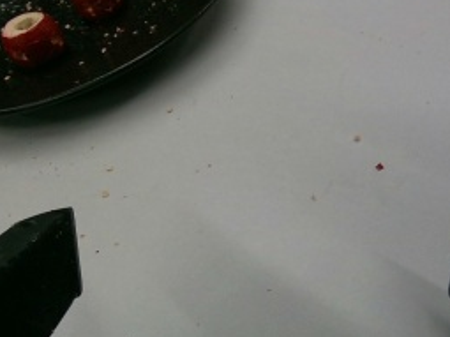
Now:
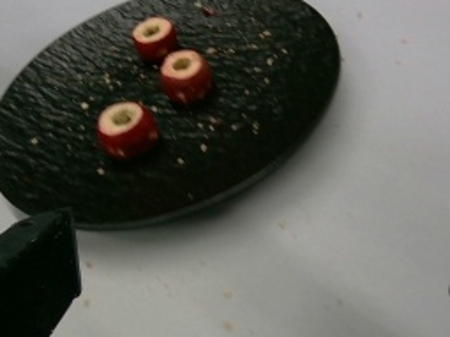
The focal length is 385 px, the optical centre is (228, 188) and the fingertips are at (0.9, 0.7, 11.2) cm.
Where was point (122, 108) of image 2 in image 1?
[27, 17]
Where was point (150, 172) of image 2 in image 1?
[52, 74]
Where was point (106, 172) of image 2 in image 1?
[12, 78]
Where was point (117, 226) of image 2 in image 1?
[6, 110]
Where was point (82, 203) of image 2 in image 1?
out of view
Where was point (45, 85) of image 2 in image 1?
out of view
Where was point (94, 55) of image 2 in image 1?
out of view
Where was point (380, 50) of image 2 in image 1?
out of view
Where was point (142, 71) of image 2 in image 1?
out of view
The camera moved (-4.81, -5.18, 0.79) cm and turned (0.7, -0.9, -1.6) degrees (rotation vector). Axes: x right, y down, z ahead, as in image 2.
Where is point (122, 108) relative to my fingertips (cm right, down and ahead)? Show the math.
In image 1: (27, 17)
Lens distortion: small
Corrected for the turn = (27, 17) rotated by (-0.7, 0.9, 1.6) degrees = (40, 19)
Disparity in y = 19 − 108 = -89 px
Pixels from centre = 19 − 188 = -169 px
Depth = (focal length × move down − pixels from centre × move ahead) ÷ disparity = (385 × (-5.18) − (-169) × 0.79) ÷ (-89) = (-1994.3 − (-133.51)) ÷ (-89) = -1860.79 ÷ (-89) = 20.9 cm
Right of the camera = (x − centre x) × depth ÷ focal length = (122 − 228) × 20.9 ÷ 385 = -5.8 cm
Down from the camera = (y − centre y) × depth ÷ focal length = (108 − 188) × 20.9 ÷ 385 = -4.3 cm
Offset = (right, down, depth) − fingertips = (-5.8, -4.3, 20.9) − (0.9, 0.7, 11.2) = (-6.7, -5.0, 9.7) cm
Would the fingertips close on that exact spot? no
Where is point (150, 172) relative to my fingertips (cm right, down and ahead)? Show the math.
In image 1: (52, 74)
Lens distortion: small
Corrected for the turn = (52, 74) rotated by (-0.7, 0.9, 1.6) degrees = (63, 75)
Disparity in y = 75 − 172 = -97 px
Pixels from centre = 75 − 188 = -113 px
Depth = (focal length × move down − pixels from centre × move ahead) ÷ disparity = (385 × (-5.18) − (-113) × 0.79) ÷ (-97) = (-1994.3 − (-89.27)) ÷ (-97) = -1905.03 ÷ (-97) = 19.6 cm
Right of the camera = (x − centre x) × depth ÷ focal length = (150 − 228) × 19.6 ÷ 385 = -4.0 cm
Down from the camera = (y − centre y) × depth ÷ focal length = (172 − 188) × 19.6 ÷ 385 = -0.8 cm
Offset = (right, down, depth) − fingertips = (-4.0, -0.8, 19.6) − (0.9, 0.7, 11.2) = (-4.9, -1.5, 8.4) cm
Would the fingertips close on that exact spot? no
